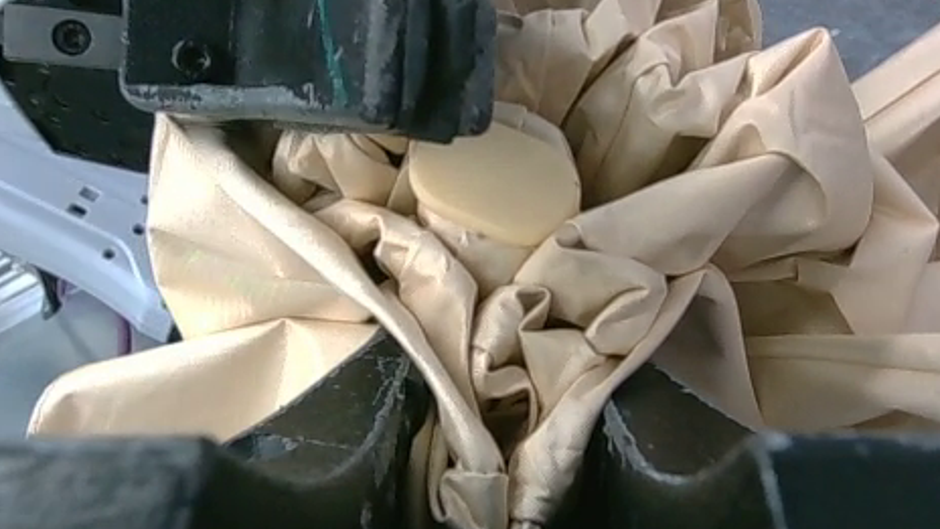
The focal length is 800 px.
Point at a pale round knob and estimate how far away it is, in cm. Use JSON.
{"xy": [507, 187], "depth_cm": 10.1}
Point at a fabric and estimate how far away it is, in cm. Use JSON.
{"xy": [886, 250], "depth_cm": 12.4}
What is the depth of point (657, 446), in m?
0.07
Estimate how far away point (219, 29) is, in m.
0.11
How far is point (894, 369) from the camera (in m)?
0.12
